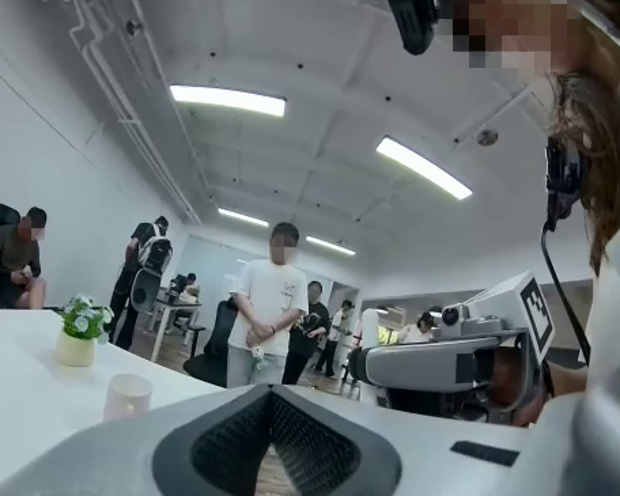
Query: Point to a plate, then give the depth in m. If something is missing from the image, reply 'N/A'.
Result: N/A
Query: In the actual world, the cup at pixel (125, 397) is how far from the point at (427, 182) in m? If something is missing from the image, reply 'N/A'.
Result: 4.18 m
